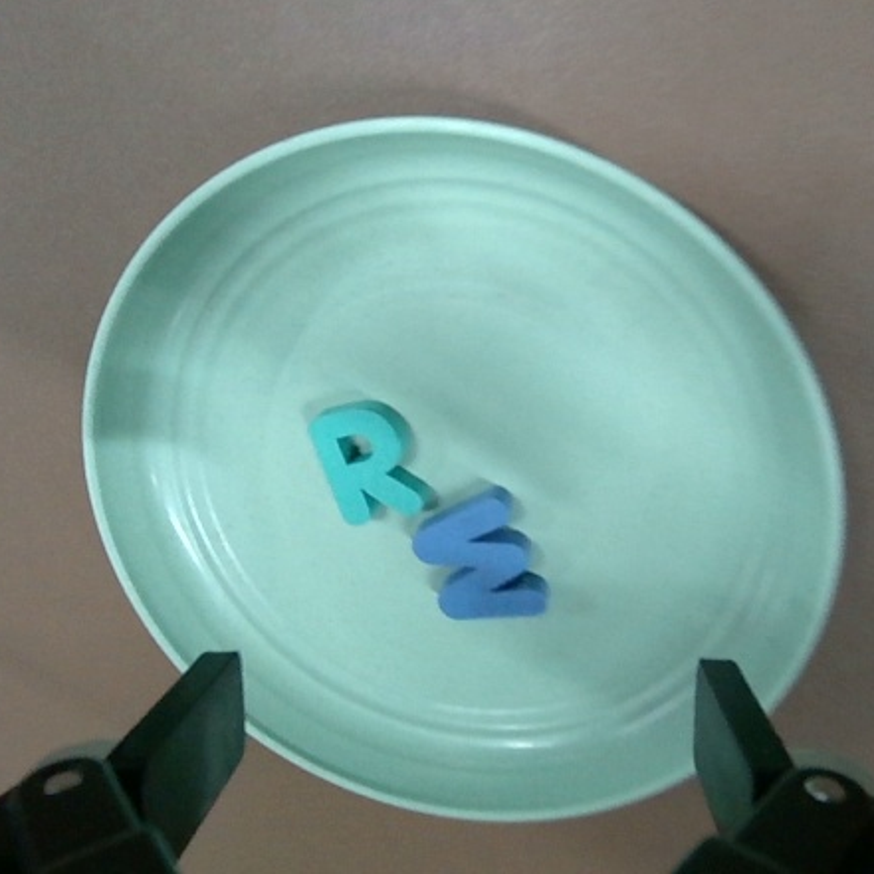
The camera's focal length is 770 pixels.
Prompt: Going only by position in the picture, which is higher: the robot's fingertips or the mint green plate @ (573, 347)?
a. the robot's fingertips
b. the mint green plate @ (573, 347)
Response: b. the mint green plate @ (573, 347)

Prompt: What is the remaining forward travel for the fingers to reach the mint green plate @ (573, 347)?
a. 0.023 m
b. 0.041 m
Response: b. 0.041 m

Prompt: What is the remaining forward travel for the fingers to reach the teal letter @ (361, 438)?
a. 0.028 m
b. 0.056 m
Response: b. 0.056 m

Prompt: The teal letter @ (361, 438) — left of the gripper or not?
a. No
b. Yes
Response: b. Yes

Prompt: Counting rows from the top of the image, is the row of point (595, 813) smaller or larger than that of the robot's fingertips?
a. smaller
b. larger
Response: b. larger

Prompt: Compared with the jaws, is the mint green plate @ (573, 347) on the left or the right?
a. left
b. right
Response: b. right

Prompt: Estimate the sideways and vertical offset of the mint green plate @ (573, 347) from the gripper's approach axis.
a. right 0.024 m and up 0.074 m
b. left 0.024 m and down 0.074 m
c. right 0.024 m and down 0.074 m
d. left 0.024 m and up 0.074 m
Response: a. right 0.024 m and up 0.074 m

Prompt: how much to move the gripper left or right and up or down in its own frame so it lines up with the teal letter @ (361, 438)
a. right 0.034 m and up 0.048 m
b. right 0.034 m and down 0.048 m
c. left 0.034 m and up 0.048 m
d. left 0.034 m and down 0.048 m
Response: c. left 0.034 m and up 0.048 m

